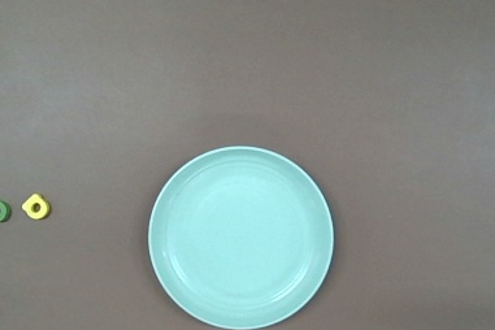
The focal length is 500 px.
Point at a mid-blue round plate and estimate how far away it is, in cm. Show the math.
Position in the image: (242, 220)
Edge pixels: (148, 238), (333, 238)
Apparent span = 333 − 148 = 185 px
Actual span ≈ 19.8 cm
Distance from the camera = focal length × actual span ÷ apparent span = 500 × 19.8 ÷ 185 = 53.5 cm
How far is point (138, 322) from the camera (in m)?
0.583
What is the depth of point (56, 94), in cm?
55.2
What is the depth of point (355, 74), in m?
0.539
